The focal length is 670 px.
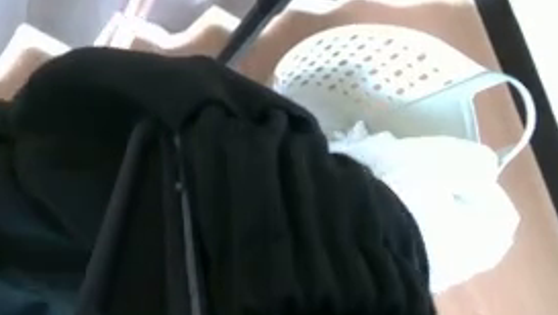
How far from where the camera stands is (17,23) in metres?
1.174

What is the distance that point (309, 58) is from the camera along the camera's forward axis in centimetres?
127.3

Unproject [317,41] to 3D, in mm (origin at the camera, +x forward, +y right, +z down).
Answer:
(1208, 61, -205)

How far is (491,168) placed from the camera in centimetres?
110.6

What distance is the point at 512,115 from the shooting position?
5.700 ft

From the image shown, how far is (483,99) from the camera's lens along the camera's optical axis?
1.719m

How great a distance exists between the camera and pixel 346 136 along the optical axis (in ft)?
4.831

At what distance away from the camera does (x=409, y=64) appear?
4.364ft

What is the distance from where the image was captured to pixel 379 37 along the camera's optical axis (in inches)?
50.12

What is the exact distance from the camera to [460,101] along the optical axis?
130.0 centimetres
